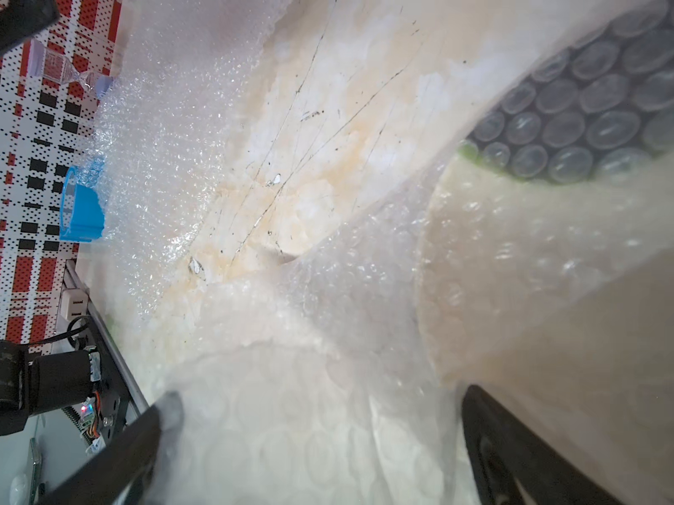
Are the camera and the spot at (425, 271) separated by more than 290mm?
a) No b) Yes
a) No
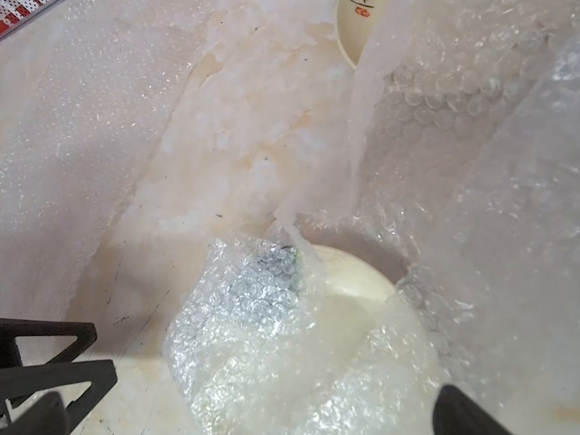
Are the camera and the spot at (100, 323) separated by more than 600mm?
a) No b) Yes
a) No
